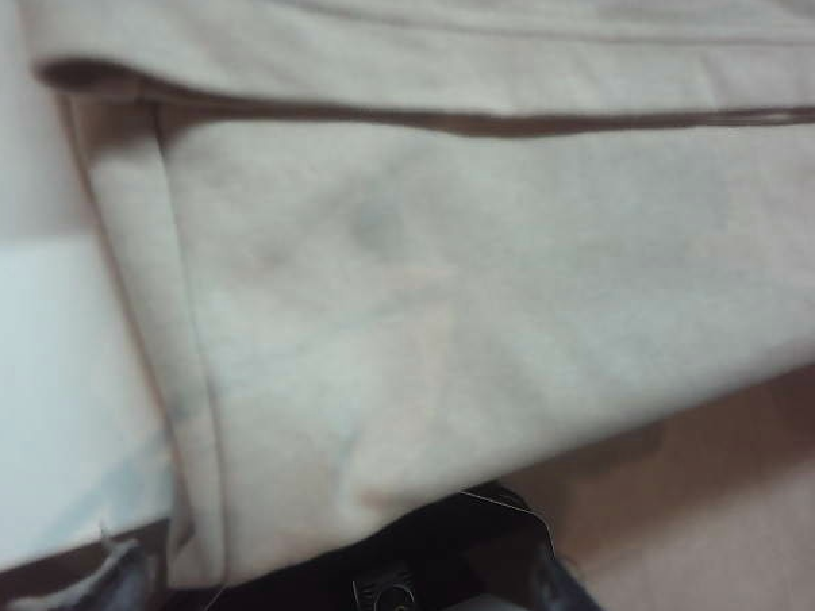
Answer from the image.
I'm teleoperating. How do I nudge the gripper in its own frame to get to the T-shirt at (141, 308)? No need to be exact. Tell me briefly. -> Getting the fingertips onto the T-shirt at (141, 308) requires moving 42mm left, 22mm up and 44mm forward.
